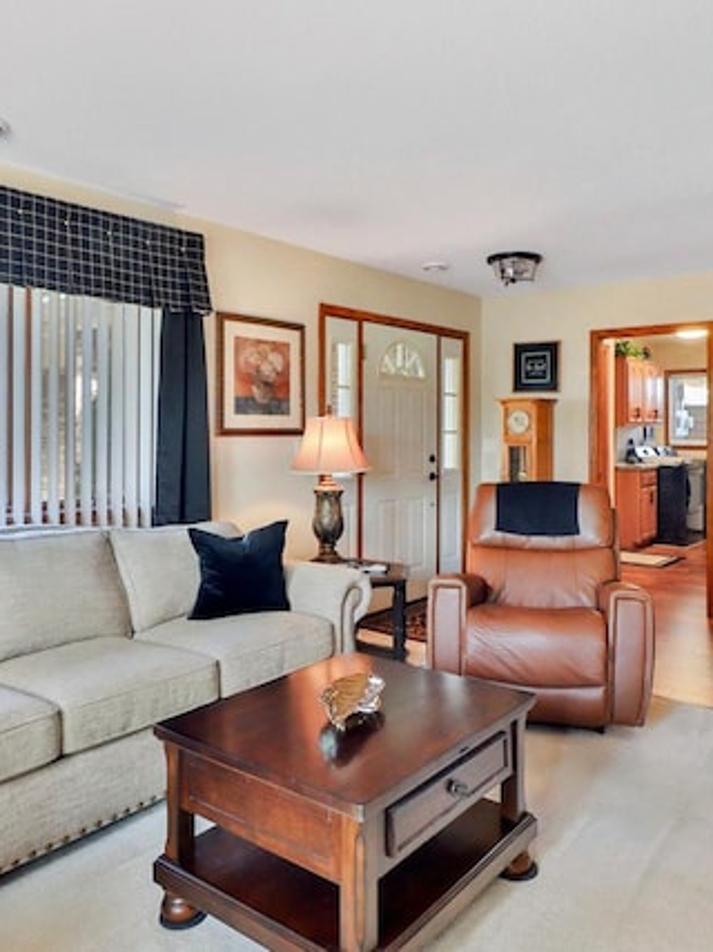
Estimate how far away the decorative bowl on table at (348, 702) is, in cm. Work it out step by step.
Endpoints: (320, 700), (381, 700)
Real size ≈ 15.4 cm
Apparent size = 381 − 320 = 61 px
Focal length ≈ 770 px
Depth = focal length × real size / apparent size = 770 × 15.4 / 61 = 194.4 cm
